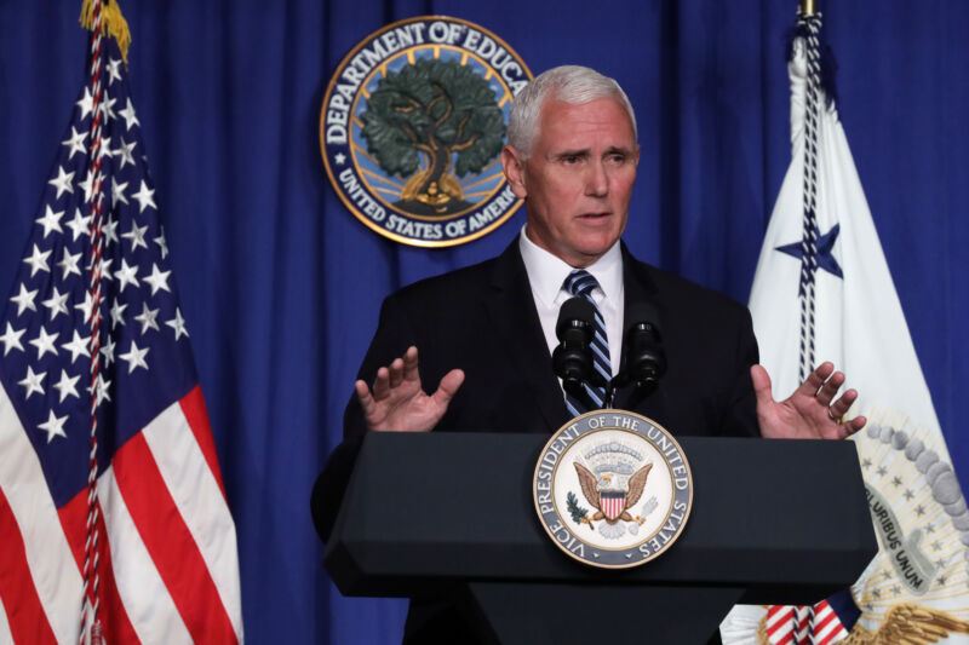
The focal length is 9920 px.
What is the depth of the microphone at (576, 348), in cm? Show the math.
Opposite edges: (569, 298), (579, 399)
Physical size across the line of sight ≈ 12.2 cm
Apparent size = sqrt((579 - 569)^2 + (399 - 298)^2) = 101 px
Depth = focal length * physical size / apparent size = 9920 * 12.2 / 101 = 1198.3 cm
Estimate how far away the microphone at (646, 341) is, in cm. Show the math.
Opposite edges: (644, 302), (644, 390)
Physical size across the line of sight ≈ 10.6 cm
Apparent size = 390 - 302 = 88 px
Depth = focal length * physical size / apparent size = 9920 * 10.6 / 88 = 1194.9 cm
